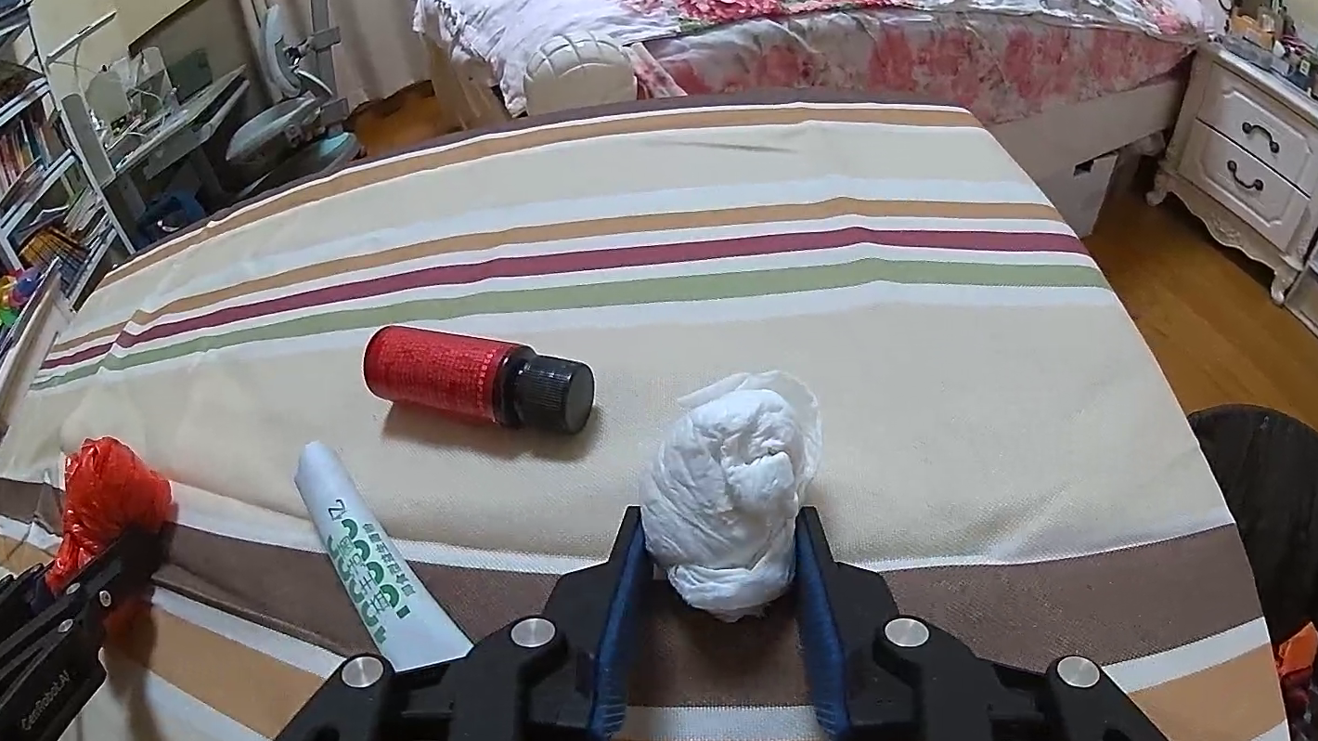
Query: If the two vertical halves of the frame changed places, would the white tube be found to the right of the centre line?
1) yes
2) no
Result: 1
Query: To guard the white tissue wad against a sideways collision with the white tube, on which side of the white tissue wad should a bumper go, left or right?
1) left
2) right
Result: 1
